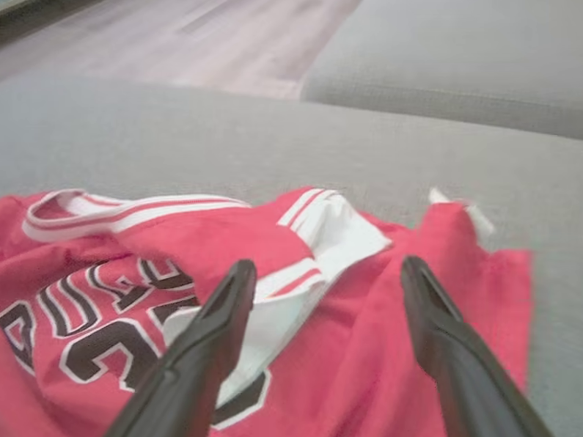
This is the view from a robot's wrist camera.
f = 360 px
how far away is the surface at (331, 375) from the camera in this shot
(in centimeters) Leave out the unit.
16.4
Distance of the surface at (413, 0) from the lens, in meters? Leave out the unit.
0.619
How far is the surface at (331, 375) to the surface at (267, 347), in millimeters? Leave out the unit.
33
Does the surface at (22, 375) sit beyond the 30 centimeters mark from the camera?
nope
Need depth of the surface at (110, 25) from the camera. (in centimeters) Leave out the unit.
185.2
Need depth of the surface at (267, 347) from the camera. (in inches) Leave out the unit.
6.6
